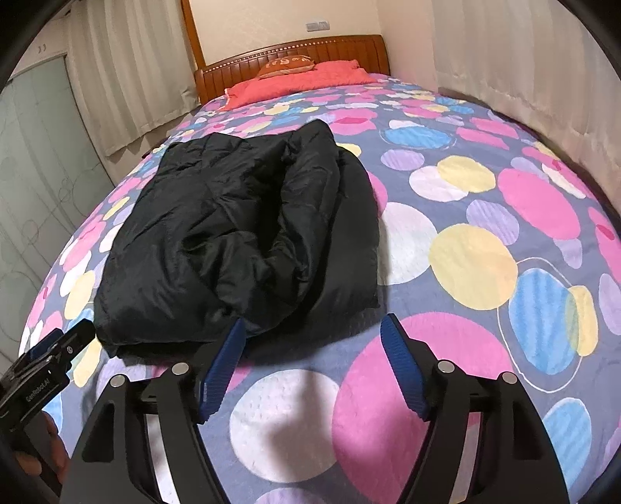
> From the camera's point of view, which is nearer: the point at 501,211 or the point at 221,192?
The point at 221,192
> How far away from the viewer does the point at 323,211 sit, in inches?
Approx. 7 inches
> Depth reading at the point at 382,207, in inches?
Approx. 11 inches
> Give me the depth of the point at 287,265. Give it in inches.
Approx. 6 inches
